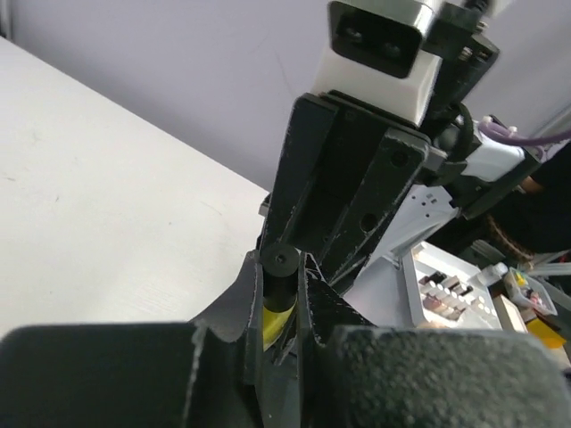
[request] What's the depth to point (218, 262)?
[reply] 24.5 in
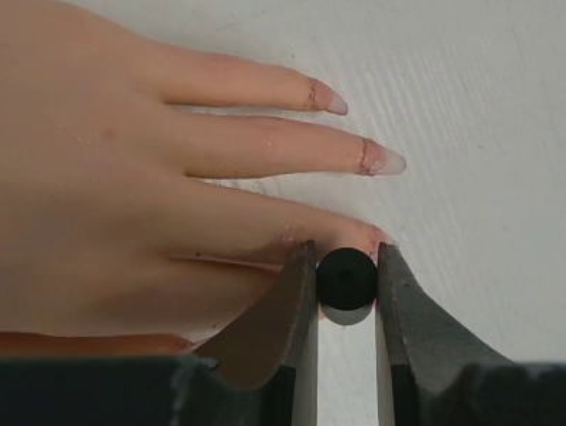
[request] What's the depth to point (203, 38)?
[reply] 6.4 in
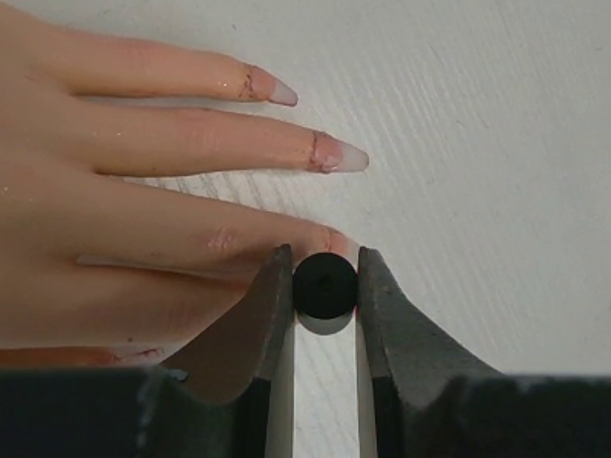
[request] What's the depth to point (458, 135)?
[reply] 8.1 in
